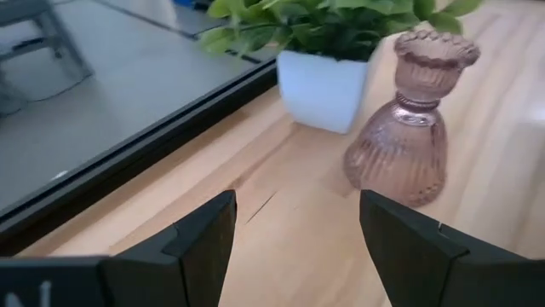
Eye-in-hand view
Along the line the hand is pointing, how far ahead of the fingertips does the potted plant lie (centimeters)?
7.9 cm.

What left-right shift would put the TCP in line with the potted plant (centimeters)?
Right by 2.0 cm.

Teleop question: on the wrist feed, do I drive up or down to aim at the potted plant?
Up.

